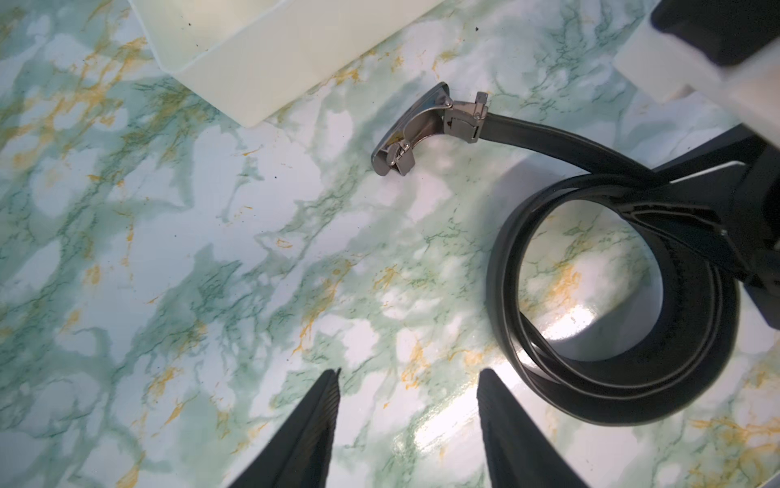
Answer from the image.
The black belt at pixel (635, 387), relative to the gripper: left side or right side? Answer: Right.
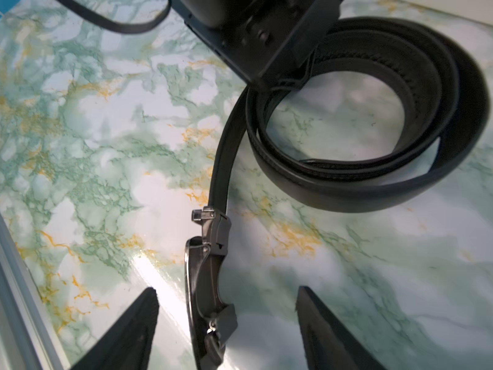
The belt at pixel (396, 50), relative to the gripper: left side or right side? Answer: Right.
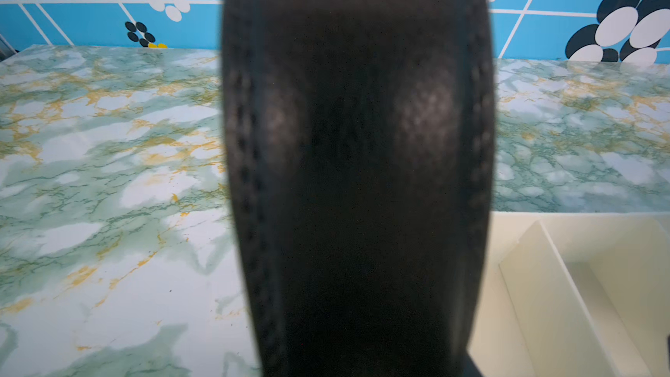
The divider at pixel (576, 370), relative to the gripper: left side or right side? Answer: Right.
